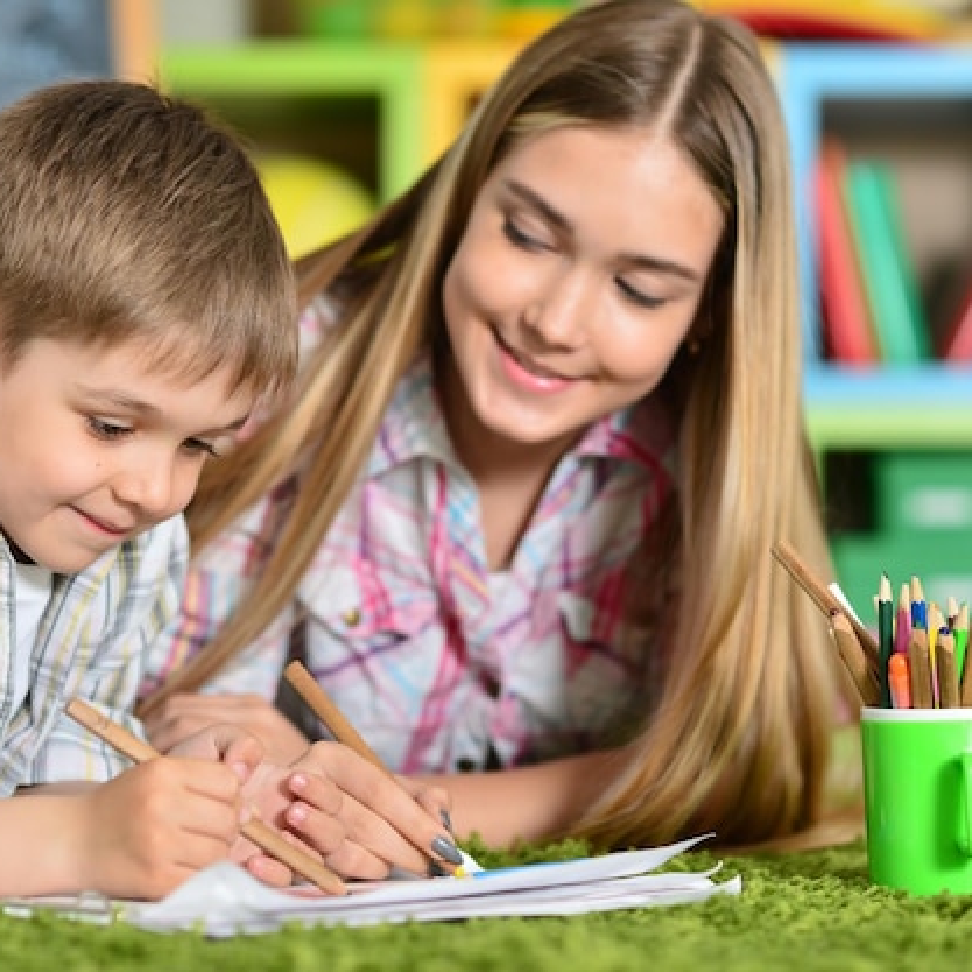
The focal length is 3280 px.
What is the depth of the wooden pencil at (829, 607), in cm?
176.1
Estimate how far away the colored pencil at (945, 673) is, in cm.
168.5
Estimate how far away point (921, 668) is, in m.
1.686
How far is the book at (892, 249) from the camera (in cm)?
331.4
